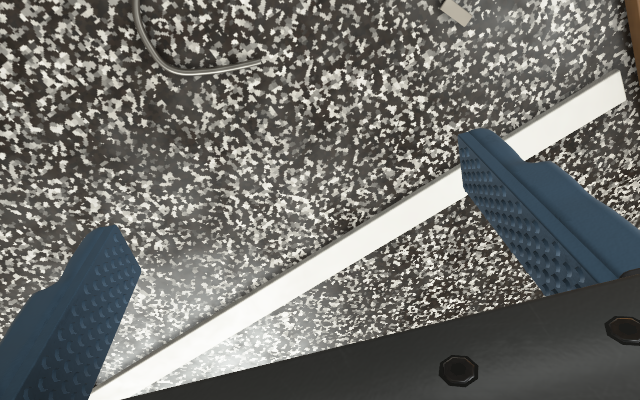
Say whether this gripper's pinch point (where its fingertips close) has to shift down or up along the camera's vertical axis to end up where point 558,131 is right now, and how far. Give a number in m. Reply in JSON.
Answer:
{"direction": "up", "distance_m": 0.072}

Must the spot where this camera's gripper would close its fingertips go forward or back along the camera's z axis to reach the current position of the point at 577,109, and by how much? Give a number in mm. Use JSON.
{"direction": "forward", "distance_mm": 316}

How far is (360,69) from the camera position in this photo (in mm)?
416

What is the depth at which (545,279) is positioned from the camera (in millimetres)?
102

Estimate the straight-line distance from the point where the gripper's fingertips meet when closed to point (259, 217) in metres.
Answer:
0.33

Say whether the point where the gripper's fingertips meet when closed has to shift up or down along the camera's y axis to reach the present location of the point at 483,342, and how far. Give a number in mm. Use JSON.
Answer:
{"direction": "down", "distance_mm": 16}

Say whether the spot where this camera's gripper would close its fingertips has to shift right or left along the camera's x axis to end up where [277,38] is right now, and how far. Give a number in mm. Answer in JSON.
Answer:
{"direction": "left", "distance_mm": 26}

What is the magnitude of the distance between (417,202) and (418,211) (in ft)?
0.04

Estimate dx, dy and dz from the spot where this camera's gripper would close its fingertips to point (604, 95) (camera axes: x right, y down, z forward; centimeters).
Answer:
(29.2, -10.6, 31.2)

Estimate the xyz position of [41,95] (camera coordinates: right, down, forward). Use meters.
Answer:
(-0.227, -0.085, 0.381)

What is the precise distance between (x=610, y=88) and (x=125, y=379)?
0.62 meters

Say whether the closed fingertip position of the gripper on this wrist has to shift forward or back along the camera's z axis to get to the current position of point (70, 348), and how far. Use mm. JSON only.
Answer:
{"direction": "back", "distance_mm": 41}

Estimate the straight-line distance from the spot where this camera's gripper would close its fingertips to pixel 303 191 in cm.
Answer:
32.2

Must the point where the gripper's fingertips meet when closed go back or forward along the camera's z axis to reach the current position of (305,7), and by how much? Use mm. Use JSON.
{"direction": "forward", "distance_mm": 227}

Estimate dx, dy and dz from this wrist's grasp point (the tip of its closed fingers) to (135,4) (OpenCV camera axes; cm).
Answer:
(-13.0, -14.9, 20.0)

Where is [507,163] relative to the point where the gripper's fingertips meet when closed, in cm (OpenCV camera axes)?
(5.8, -1.1, -3.1)

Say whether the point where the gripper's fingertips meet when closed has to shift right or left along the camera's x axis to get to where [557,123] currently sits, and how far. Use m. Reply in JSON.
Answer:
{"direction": "right", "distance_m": 0.249}

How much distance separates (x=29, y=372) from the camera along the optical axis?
3.86 inches

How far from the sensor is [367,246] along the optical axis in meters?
0.52
